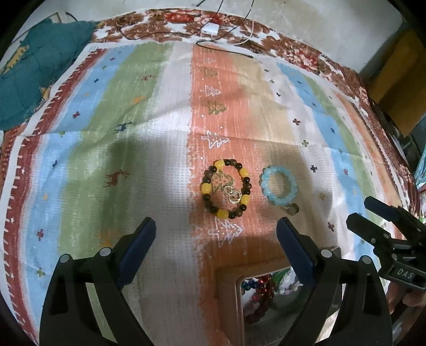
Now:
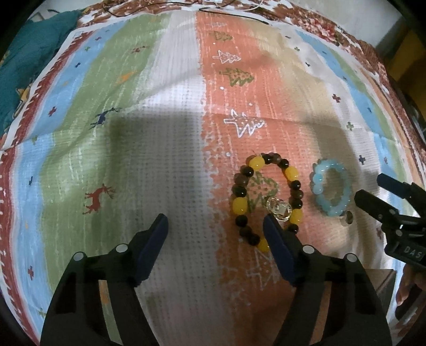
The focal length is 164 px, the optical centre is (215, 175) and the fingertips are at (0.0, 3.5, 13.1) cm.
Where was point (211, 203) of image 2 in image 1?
[189, 186]
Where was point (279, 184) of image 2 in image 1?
[234, 179]
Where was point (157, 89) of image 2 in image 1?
[160, 113]
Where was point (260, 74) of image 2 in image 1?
[232, 105]
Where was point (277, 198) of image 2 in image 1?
[231, 187]
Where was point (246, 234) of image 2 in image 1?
[209, 205]
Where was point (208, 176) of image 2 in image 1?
[188, 170]
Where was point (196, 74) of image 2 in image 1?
[187, 104]
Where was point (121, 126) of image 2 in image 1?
[135, 134]
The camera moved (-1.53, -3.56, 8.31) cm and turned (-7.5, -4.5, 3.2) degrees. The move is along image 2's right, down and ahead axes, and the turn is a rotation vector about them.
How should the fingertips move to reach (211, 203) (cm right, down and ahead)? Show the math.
In image 1: (189, 186)
Lens distortion: small
Without the rotation = (189, 186) rotated by (7.5, 4.5, -3.2) degrees = (202, 166)
Disparity in y = 166 − 203 = -37 px
Pixels from centre = 166 − 175 = -9 px
Depth = (focal length × move down − pixels from centre × move ahead) ÷ disparity = (164 × (-3.56) − (-9) × 8.31) ÷ (-37) = (-583.84 − (-74.79)) ÷ (-37) = -509.05 ÷ (-37) = 13.8 cm
Right of the camera = (x − centre x) × depth ÷ focal length = (211 − 215) × 13.8 ÷ 164 = -0.3 cm
Down from the camera = (y − centre y) × depth ÷ focal length = (203 − 175) × 13.8 ÷ 164 = 2.4 cm
From the fingertips = (right, down, depth) − fingertips = (-0.3, 2.4, 13.8) − (0.0, 3.5, 13.1) = (-0.3, -1.1, 0.7) cm
Between the fingers? maybe
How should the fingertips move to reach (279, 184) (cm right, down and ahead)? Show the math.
In image 1: (234, 179)
Lens distortion: too large to triangulate
Estimated depth ≈ 14.3 cm
Right of the camera ≈ 5.8 cm
Down from the camera ≈ 0.8 cm
From the fingertips = (right, down, depth) − fingertips = (5.8, 0.8, 14.3) − (0.0, 3.5, 13.1) = (5.8, -2.7, 1.2) cm
Between the fingers? no
